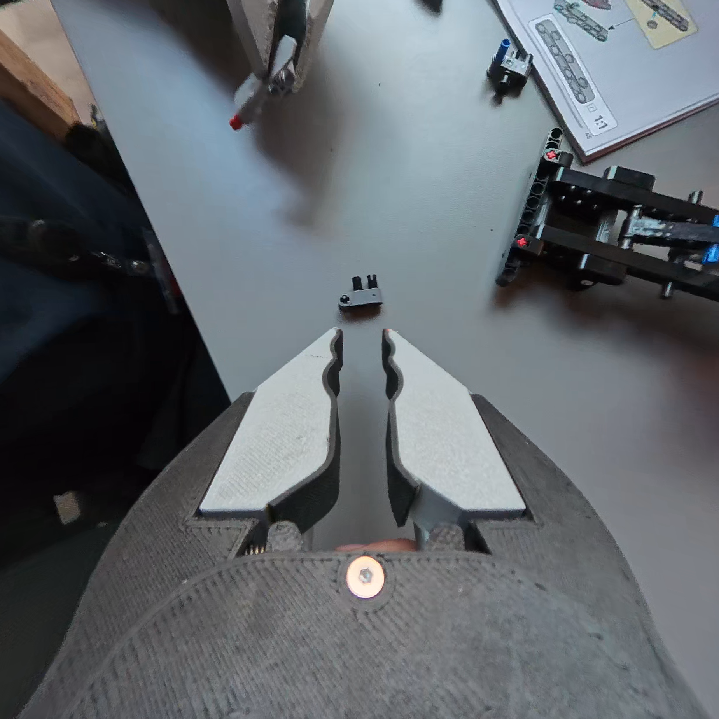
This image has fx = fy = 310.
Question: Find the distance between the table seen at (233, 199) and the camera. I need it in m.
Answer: 0.176m

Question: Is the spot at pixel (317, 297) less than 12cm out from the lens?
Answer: no

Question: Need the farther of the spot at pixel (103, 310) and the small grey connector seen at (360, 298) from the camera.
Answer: the spot at pixel (103, 310)

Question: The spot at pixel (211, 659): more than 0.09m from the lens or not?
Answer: no

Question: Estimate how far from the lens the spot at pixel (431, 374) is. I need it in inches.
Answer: 4.1in

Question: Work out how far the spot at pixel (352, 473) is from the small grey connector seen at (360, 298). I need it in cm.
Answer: 9.1cm

